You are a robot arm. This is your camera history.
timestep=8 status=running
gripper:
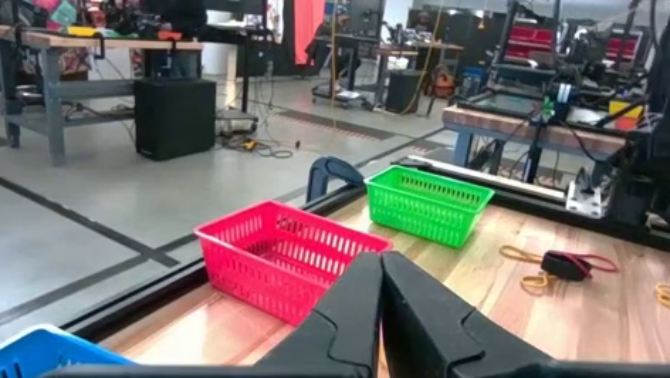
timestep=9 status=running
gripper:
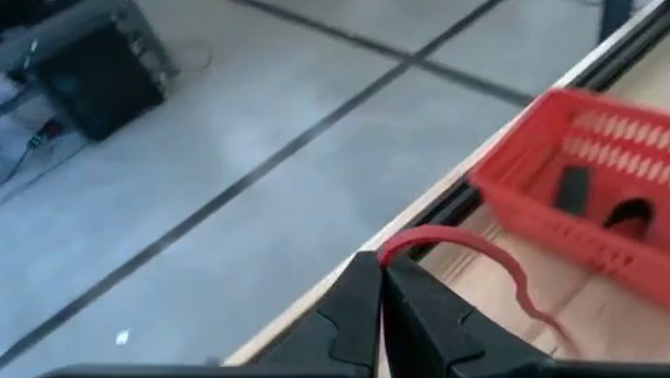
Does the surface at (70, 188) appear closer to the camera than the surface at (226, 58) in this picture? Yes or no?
Yes.

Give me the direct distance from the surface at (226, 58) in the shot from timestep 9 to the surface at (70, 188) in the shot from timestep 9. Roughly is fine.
Best guess: 1.1 meters.

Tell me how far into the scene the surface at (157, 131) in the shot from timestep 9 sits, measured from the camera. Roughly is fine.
2.4 meters from the camera.

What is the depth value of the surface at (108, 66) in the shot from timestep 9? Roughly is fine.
2.4 meters, roughly.

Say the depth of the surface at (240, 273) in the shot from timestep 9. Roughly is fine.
Close to 1.5 meters.

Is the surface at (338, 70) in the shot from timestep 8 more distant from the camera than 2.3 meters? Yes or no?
Yes.

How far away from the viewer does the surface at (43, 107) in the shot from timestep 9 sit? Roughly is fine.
About 2.7 meters from the camera.

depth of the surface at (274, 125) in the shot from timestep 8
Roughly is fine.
The camera is 4.9 meters from the surface at (274, 125) in the shot from timestep 8.

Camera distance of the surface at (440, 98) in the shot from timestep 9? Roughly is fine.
Estimated at 1.9 meters.

